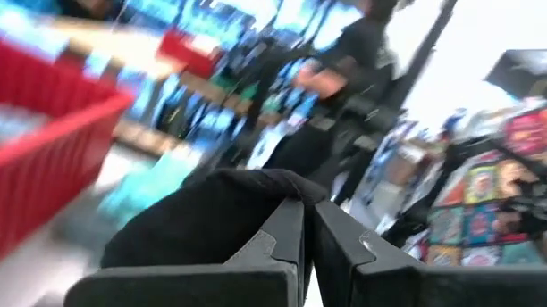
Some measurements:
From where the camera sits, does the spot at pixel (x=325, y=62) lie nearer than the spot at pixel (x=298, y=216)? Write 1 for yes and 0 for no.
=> 0
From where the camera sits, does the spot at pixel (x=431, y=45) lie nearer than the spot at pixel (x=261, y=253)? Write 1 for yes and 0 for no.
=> 0
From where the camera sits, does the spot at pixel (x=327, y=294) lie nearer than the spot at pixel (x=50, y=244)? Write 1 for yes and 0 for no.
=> 1
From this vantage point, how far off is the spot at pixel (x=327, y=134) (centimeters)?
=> 70.3 centimetres.
